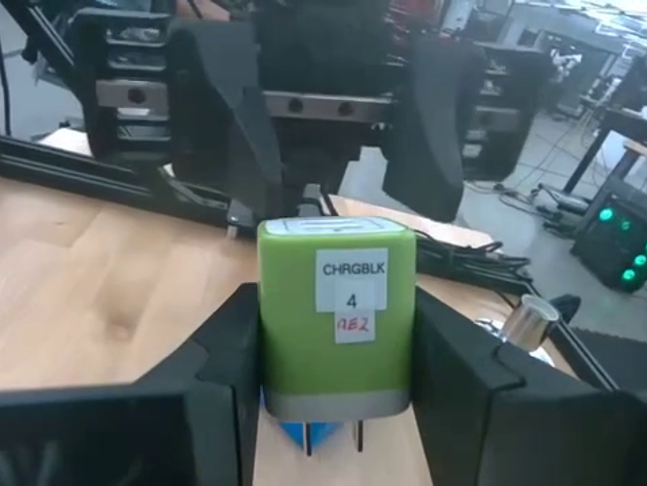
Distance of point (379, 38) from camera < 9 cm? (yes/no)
no
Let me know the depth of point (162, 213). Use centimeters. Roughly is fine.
about 54 cm
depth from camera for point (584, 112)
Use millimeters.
about 4226 mm
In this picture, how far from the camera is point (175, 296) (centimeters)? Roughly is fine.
about 42 cm
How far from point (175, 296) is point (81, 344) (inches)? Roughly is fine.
about 4 in
